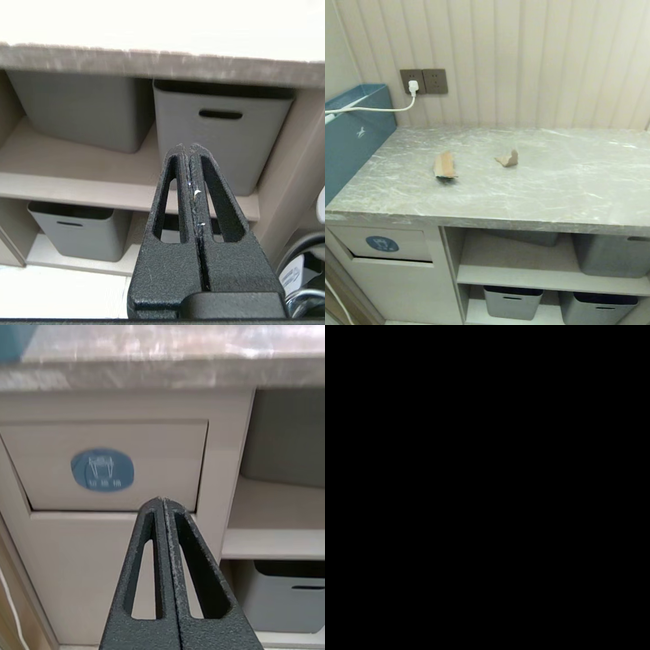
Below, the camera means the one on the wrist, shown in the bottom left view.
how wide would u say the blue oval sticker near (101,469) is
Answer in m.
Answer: 0.102 meters.
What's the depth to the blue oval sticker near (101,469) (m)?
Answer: 0.597 meters.
